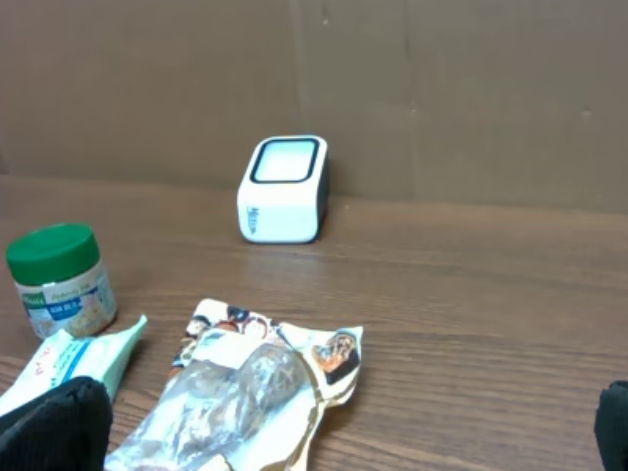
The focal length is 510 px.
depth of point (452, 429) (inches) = 12.6
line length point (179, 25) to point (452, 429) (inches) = 24.0
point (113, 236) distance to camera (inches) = 25.5
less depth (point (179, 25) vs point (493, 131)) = point (493, 131)
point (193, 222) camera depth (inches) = 26.1
